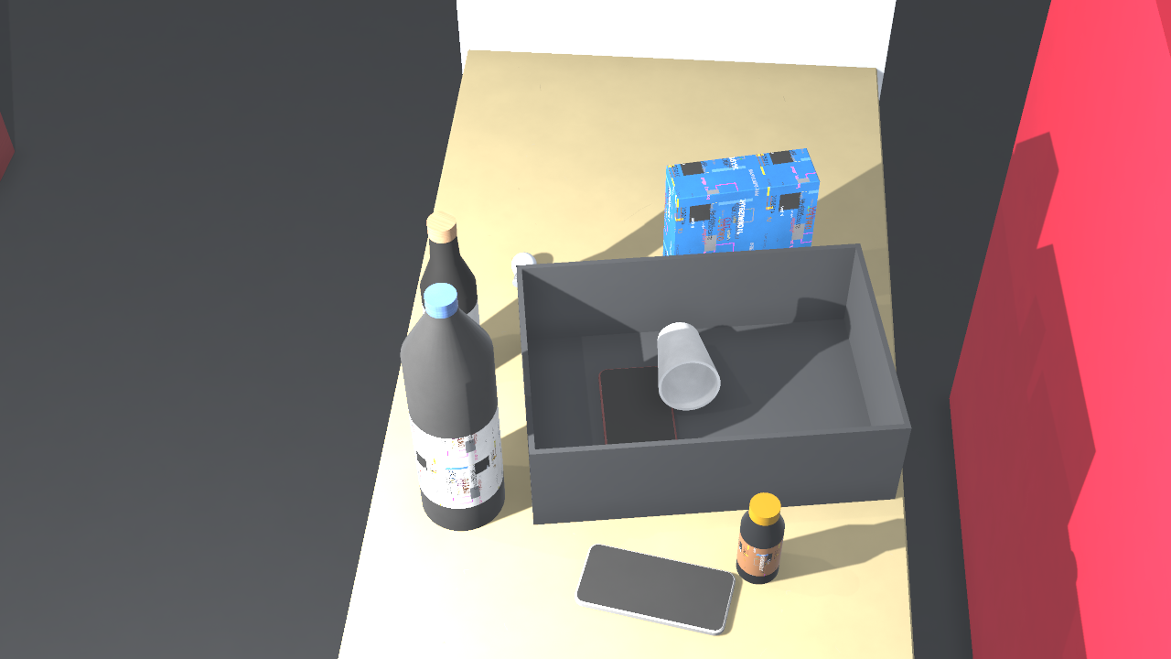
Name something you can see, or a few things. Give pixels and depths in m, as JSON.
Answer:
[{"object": "bottle", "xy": [454, 414], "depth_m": 1.483}]

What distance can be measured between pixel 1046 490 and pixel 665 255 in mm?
586

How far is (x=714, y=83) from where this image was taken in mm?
2104

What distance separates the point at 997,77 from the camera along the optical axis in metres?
3.215

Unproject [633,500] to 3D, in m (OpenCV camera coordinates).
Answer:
(0.049, 0.175, 1.611)

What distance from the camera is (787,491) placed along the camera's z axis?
5.322 ft

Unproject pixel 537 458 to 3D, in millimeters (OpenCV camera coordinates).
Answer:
(-47, 127, 1546)

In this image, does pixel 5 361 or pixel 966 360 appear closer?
pixel 966 360

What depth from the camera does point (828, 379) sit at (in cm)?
175.4

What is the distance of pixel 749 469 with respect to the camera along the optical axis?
1587 millimetres

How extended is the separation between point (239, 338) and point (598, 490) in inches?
52.25

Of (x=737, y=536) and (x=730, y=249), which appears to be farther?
(x=730, y=249)

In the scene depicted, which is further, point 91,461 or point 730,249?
point 91,461

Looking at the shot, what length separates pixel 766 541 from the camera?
4.998ft

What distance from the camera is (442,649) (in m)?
1.533

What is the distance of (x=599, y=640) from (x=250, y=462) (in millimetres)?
1182

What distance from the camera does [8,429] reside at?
262.5 centimetres

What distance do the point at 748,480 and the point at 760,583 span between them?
10.5cm
